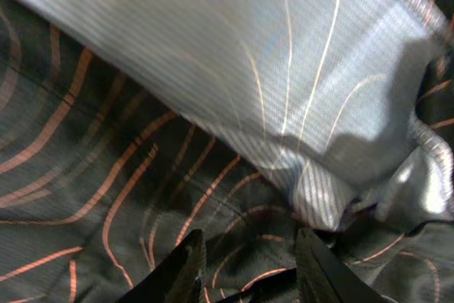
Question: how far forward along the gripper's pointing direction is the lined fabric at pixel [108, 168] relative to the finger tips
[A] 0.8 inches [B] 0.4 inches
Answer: A

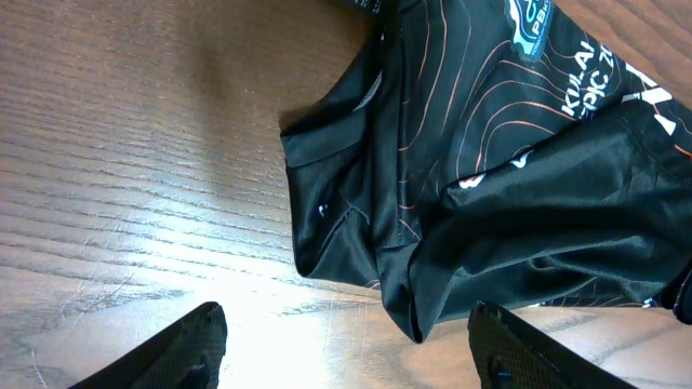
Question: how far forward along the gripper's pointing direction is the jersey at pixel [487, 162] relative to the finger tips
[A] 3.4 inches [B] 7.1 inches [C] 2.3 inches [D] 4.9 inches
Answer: D

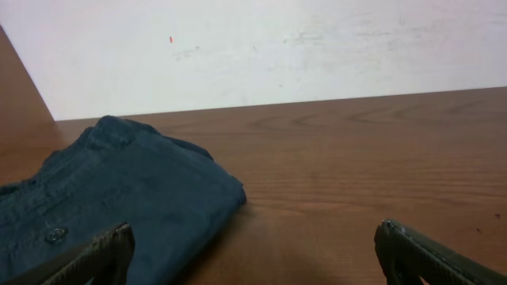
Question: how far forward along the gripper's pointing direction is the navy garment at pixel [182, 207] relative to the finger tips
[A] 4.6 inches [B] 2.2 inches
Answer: A

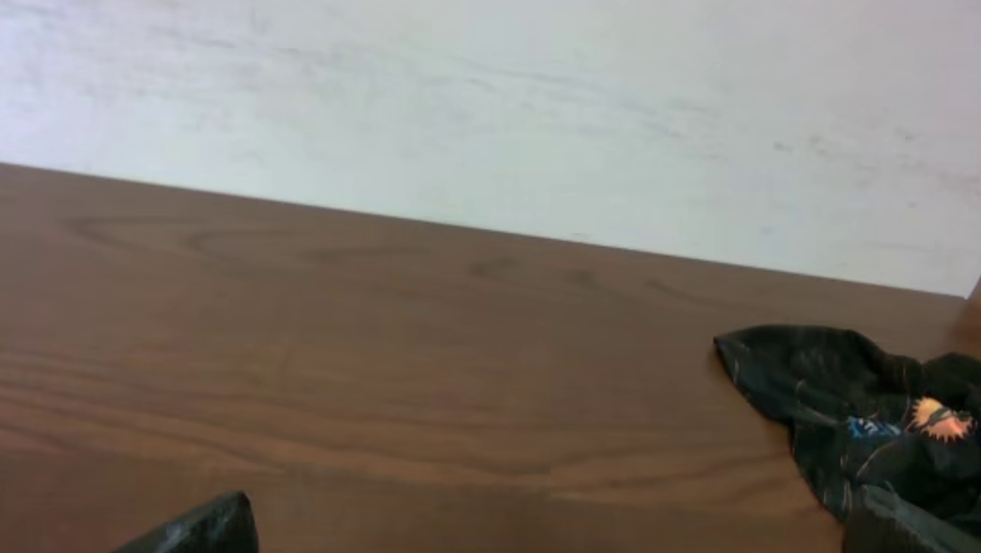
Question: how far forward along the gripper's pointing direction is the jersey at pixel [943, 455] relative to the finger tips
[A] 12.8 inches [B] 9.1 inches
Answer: B

